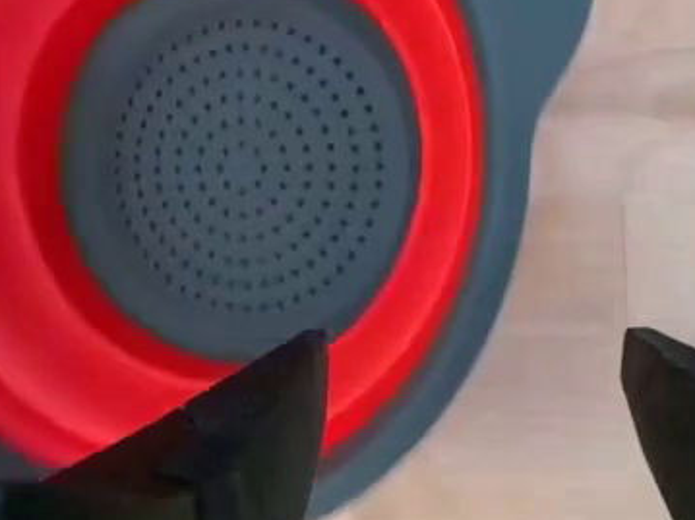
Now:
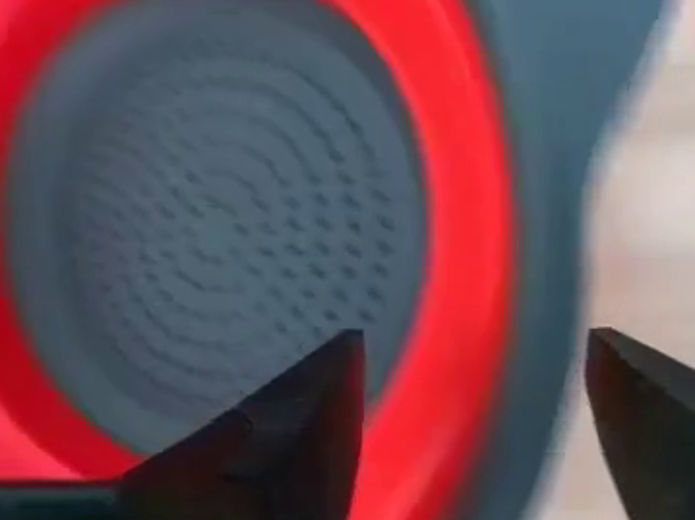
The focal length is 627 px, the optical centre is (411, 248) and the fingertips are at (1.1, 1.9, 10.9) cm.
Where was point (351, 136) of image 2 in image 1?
[350, 95]
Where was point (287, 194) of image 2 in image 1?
[302, 141]
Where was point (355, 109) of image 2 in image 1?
[355, 75]
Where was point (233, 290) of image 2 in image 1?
[253, 216]
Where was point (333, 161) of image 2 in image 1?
[336, 115]
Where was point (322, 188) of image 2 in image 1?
[326, 135]
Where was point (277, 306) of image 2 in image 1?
[288, 230]
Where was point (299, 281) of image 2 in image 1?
[307, 211]
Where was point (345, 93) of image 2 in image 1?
[348, 62]
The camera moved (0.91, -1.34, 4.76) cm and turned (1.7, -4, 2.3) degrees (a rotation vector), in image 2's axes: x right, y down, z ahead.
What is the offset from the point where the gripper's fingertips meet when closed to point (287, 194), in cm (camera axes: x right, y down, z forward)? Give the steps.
In image 1: (302, 141)
Lens distortion: small
Without the rotation = (302, 141) rotated by (-1.7, 4, -2.3) degrees = (343, 165)
Disparity in x = 343 - 287 = 56 px
Pixels from centre = 343 - 411 = -68 px
Depth = (focal length × move right - pixels from centre × move ahead) / disparity = (627 × 0.91 - (-68) × 4.76) / 56 = (570.57 - (-323.68)) / 56 = 894.25 / 56 = 16.0 cm
Right of the camera = (x - centre x) × depth / focal length = (287 - 411) × 16.0 / 627 = -3.2 cm
Down from the camera = (y - centre y) × depth / focal length = (194 - 248) × 16.0 / 627 = -1.4 cm
From the fingertips = (right, down, depth) - fingertips = (-3.2, -1.4, 16.0) - (1.1, 1.9, 10.9) = (-4.3, -3.3, 5.1) cm
Is that point where the fingertips would close? no
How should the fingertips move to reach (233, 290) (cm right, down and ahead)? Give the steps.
In image 1: (253, 216)
Lens distortion: small
Without the rotation = (253, 216) rotated by (-1.7, 4, -2.3) degrees = (298, 240)
Disparity in x = 298 - 233 = 65 px
Pixels from centre = 298 - 411 = -113 px
Depth = (focal length × move right - pixels from centre × move ahead) / disparity = (627 × 0.91 - (-113) × 4.76) / 65 = (570.57 - (-537.88)) / 65 = 1108.45 / 65 = 17.1 cm
Right of the camera = (x - centre x) × depth / focal length = (233 - 411) × 17.1 / 627 = -4.9 cm
Down from the camera = (y - centre y) × depth / focal length = (290 - 248) × 17.1 / 627 = 1.1 cm
From the fingertips = (right, down, depth) - fingertips = (-4.9, 1.1, 17.1) - (1.1, 1.9, 10.9) = (-6.0, -0.8, 6.2) cm
Is that point where the fingertips would close? no
